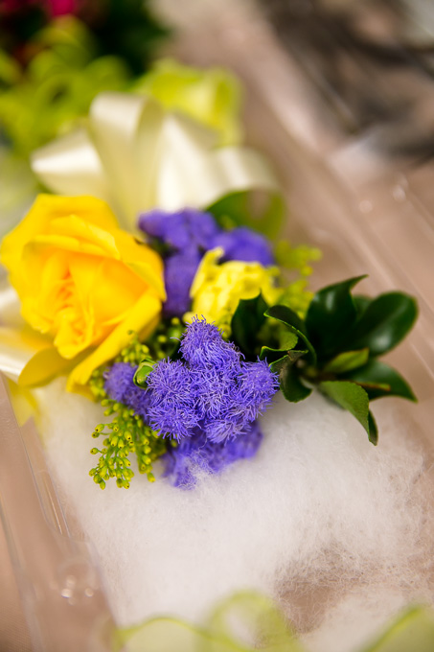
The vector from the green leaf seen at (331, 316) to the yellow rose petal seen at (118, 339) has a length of 0.064 m.
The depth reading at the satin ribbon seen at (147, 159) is 0.295 m.
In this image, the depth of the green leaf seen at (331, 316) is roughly 0.235 m.
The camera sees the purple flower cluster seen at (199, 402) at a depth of 0.208 m.
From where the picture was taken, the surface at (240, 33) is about 0.393 m away.
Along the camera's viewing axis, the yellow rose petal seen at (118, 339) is 0.224 m out.
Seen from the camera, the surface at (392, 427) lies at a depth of 0.238 m.
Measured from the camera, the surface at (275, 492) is 0.220 m away.
